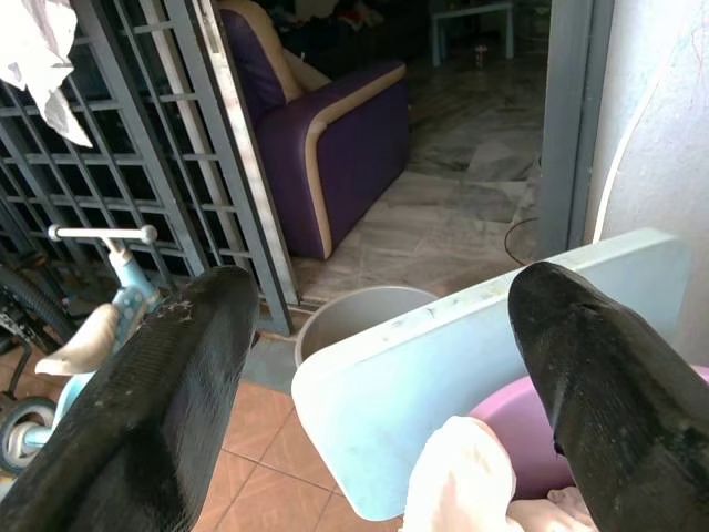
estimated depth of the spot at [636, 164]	0.734 metres.
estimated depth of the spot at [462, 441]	0.319 metres.
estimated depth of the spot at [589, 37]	0.622 metres.
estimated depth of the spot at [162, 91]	1.013 metres.
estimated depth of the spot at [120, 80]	0.967 metres.
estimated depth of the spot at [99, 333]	1.048 metres.
